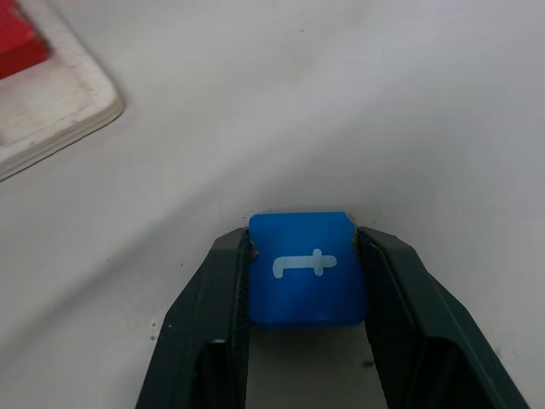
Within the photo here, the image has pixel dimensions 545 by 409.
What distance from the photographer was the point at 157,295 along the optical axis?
0.097m

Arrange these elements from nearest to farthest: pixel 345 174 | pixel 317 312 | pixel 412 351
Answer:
1. pixel 412 351
2. pixel 317 312
3. pixel 345 174

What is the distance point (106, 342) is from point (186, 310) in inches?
1.64

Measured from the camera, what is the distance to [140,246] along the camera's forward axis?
0.102 meters

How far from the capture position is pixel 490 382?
5.3cm

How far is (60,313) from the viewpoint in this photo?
3.68 inches

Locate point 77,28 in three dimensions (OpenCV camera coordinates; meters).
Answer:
(-0.077, -0.071, 0.134)

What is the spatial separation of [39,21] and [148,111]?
0.060m

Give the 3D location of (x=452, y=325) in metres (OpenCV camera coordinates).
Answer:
(0.033, 0.022, 0.061)

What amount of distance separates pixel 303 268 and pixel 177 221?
0.143 feet

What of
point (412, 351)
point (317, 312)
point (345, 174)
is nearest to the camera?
point (412, 351)

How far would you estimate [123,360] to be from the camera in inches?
3.52

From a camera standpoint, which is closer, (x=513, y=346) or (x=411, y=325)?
(x=411, y=325)

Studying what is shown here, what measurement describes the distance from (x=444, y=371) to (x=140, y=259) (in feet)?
0.270

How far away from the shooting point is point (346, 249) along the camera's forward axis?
0.091 meters

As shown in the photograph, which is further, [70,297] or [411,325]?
[70,297]

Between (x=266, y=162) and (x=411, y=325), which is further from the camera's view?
(x=266, y=162)

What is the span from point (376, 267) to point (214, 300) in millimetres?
38

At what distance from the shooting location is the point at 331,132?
122 mm

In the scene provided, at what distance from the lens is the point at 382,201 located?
0.112 meters

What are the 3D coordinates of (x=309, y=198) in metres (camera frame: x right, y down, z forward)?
(0.014, -0.002, 0.112)

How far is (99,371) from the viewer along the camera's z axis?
0.289 feet

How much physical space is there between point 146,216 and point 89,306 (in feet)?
0.098
